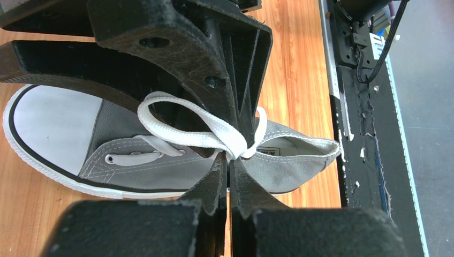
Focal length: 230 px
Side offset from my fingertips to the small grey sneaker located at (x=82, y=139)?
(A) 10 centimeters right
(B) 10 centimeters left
B
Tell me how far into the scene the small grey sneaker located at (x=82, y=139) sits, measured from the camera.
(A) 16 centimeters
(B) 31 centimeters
A
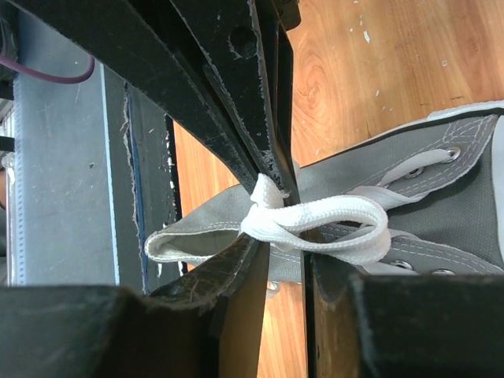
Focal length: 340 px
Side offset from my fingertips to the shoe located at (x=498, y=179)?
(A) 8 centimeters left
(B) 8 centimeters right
B
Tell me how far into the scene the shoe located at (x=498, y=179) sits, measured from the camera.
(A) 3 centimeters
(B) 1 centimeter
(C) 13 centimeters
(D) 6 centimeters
C
